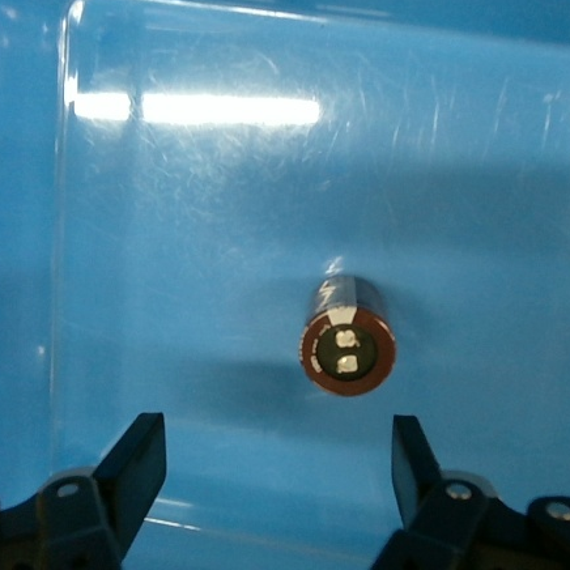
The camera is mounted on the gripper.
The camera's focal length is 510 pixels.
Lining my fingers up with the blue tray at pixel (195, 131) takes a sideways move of 32 mm left.
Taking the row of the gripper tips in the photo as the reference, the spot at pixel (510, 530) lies below it.
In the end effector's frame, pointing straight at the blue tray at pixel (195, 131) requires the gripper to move up.
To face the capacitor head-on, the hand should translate 22 mm right and 35 mm up.
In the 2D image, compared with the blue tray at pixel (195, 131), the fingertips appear lower.
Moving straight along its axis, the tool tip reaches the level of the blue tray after 34 mm.
